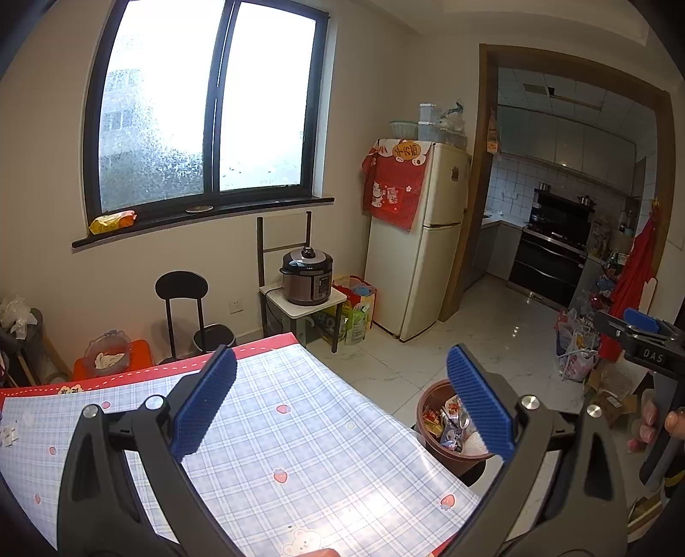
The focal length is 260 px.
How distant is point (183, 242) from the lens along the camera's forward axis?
116.6 centimetres

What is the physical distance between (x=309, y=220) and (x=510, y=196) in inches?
116.98

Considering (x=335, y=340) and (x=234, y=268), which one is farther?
(x=335, y=340)

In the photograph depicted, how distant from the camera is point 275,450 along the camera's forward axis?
0.40 meters

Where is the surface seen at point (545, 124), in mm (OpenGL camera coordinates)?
(2514, 1869, -2131)

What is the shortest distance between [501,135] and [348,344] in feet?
10.58

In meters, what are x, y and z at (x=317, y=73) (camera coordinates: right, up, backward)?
(-0.173, 1.346, -1.381)

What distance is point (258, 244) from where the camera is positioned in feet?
4.88

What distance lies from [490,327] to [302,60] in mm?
2607

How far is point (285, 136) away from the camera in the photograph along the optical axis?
148.7 cm

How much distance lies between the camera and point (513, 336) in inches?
76.70

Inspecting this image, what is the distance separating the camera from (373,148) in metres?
1.66

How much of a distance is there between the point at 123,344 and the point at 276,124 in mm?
1532

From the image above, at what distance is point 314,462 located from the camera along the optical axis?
1.281ft

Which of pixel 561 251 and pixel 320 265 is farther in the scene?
pixel 561 251

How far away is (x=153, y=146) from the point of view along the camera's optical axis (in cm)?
97.0

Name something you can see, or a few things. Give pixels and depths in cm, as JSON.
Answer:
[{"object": "checked tablecloth", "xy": [299, 446], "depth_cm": 41.9}]

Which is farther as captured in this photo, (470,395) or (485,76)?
(485,76)
